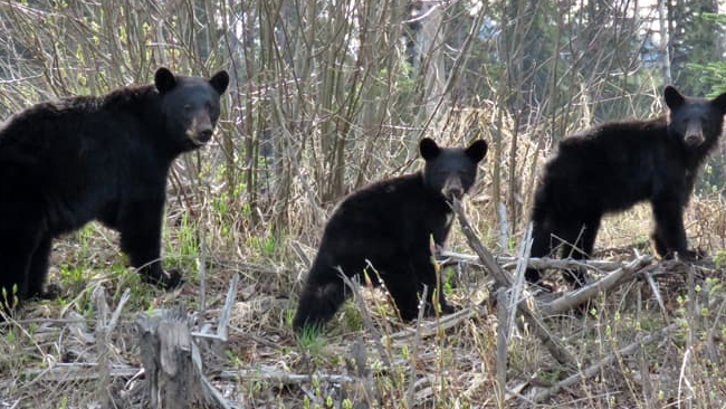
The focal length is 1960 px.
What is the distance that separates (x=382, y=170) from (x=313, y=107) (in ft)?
3.93

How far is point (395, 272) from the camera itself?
14.0 m

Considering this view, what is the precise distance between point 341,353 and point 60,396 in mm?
1848

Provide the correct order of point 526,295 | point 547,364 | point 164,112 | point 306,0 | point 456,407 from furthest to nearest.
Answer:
1. point 306,0
2. point 164,112
3. point 547,364
4. point 526,295
5. point 456,407

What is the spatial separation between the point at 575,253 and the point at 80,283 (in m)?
3.91

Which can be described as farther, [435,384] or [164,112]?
[164,112]

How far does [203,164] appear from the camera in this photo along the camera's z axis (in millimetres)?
18819

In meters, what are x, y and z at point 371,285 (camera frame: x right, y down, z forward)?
(0.06, 0.57, 13.90)

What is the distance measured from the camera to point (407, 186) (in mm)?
14404

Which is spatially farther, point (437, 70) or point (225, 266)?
point (437, 70)

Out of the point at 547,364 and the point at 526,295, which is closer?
the point at 526,295

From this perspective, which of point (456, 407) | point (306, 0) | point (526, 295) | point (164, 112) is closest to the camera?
point (456, 407)

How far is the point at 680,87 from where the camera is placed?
5370 cm

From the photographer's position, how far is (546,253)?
51.5 ft

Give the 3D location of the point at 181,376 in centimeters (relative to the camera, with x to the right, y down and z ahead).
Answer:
(-105, 99, 1133)

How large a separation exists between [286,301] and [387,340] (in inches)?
221

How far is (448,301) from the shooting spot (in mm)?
15001

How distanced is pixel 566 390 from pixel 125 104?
4.60m

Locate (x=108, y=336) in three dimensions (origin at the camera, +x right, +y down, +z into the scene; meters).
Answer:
(-1.54, 0.80, 11.89)

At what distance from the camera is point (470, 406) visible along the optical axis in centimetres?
1040

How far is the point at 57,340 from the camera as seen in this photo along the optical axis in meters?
13.4

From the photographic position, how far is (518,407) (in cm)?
1177

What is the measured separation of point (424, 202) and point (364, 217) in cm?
52
